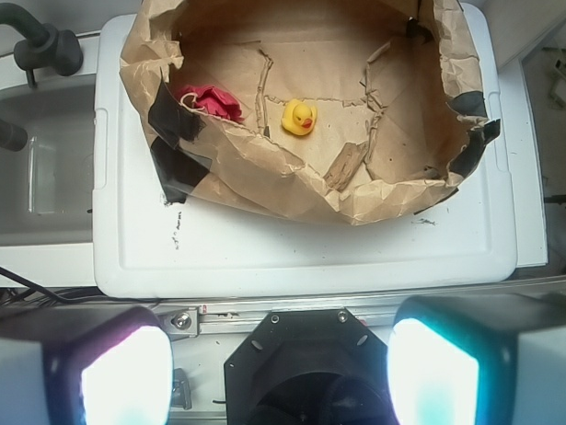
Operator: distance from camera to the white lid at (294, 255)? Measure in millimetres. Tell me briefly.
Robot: 286 mm.
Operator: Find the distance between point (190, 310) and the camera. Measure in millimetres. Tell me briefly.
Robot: Approximately 276 mm.
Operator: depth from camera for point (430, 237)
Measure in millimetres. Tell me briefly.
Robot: It's roughly 293 mm from the lens.
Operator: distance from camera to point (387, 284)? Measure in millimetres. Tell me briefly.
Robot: It's 286 mm away.
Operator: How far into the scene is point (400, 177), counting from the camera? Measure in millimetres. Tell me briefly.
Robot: About 295 mm.
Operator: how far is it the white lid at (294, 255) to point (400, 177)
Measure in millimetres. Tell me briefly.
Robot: I get 127 mm.
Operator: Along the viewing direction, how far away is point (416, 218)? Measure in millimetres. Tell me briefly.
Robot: 294 mm or so.
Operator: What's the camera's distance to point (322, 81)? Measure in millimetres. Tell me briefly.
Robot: Around 305 mm.
